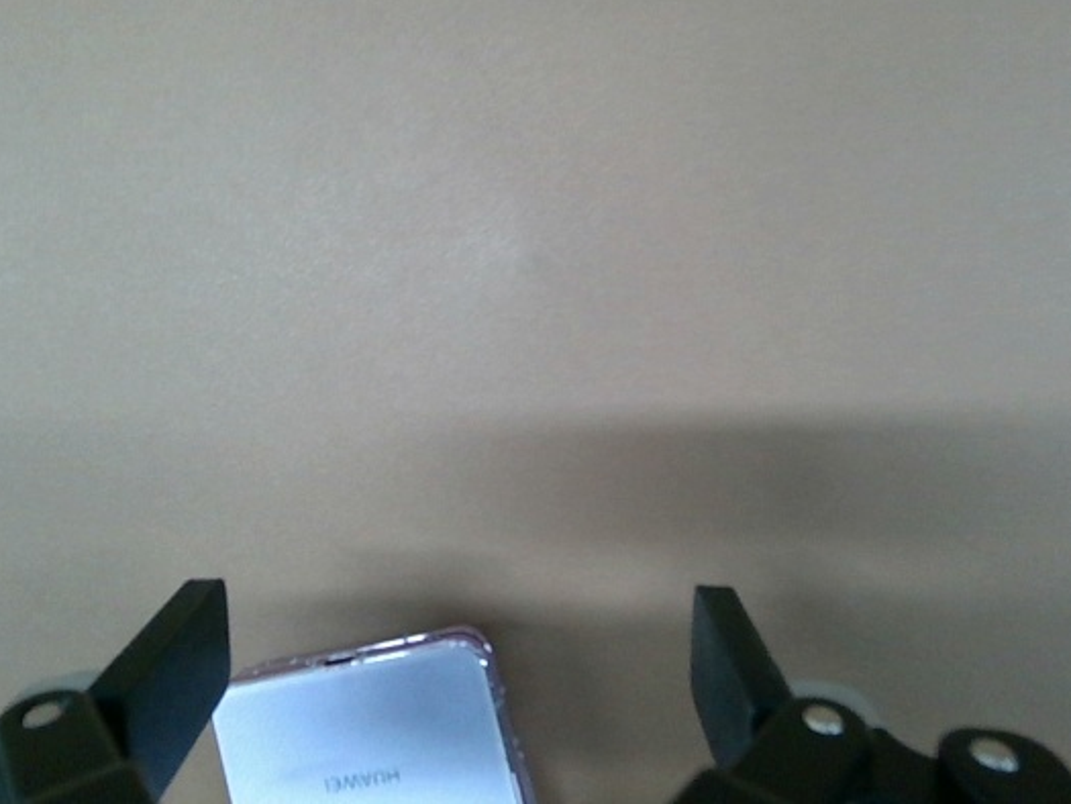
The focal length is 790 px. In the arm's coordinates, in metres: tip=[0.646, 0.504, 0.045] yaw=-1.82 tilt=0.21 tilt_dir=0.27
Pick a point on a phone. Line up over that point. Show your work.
Phone: pixel (398, 721)
Going straight down, the gripper lands at: (497, 550)
Error right in the picture ≈ -0.024 m
Error up in the picture ≈ -0.039 m
Picture right, in the arm's axes = (cos(yaw), sin(yaw)) = (cos(-1.82), sin(-1.82)) = (-0.247, -0.969)
Picture up, in the arm's axes = (-sin(yaw), cos(yaw)) = (0.969, -0.247)
Move = error right × picture right + error up × picture up = -0.024 × (-0.247, -0.969) + (-0.039) × (0.969, -0.247) = (-0.032, 0.033) m
Target = tip + move = (0.646, 0.504) + (-0.032, 0.033) = (0.614, 0.537) m
Distance to move = √((-0.032)² + 0.033²) = 0.046 m
Lined up before moving (within 0.02 m)? 0.046 ≥ 0.02, so no
